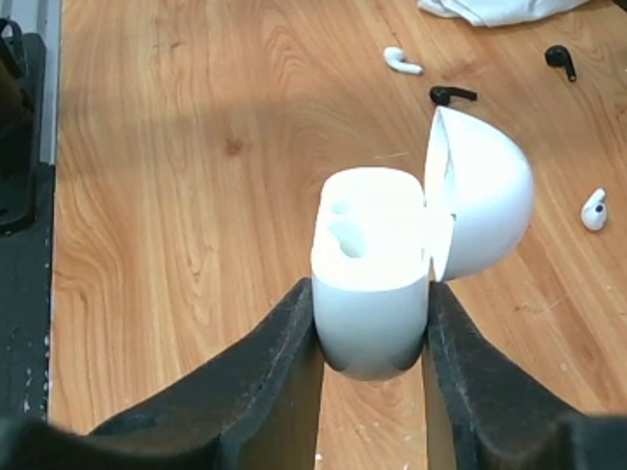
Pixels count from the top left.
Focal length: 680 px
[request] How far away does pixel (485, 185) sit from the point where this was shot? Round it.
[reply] The depth is 4 in.
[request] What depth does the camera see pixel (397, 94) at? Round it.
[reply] Looks like 18 in.
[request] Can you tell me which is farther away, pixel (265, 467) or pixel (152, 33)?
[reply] Pixel (152, 33), by depth.
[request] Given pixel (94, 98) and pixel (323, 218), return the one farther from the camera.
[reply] Pixel (94, 98), I'd say.
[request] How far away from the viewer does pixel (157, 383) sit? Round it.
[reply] It's 14 in away.
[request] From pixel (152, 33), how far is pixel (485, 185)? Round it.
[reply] ~19 in
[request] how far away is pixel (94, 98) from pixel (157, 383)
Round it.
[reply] Around 10 in.
